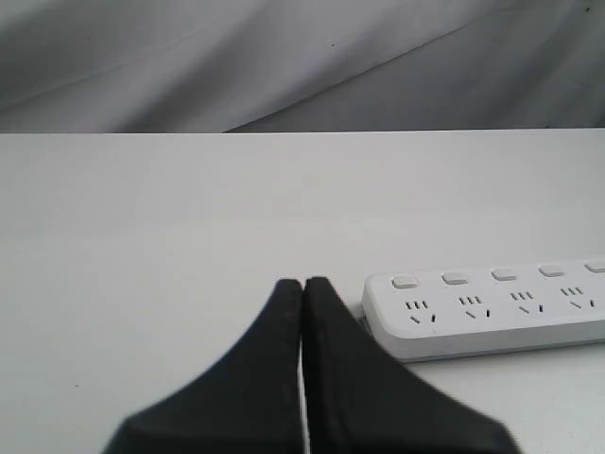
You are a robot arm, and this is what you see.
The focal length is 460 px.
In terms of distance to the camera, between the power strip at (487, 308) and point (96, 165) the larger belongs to point (96, 165).
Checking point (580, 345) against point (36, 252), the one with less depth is point (580, 345).
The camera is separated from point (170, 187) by 52.7 cm.
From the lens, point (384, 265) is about 41.5 cm away.
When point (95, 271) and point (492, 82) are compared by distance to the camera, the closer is point (95, 271).
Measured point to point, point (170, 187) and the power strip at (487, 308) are 35.3 cm apart.
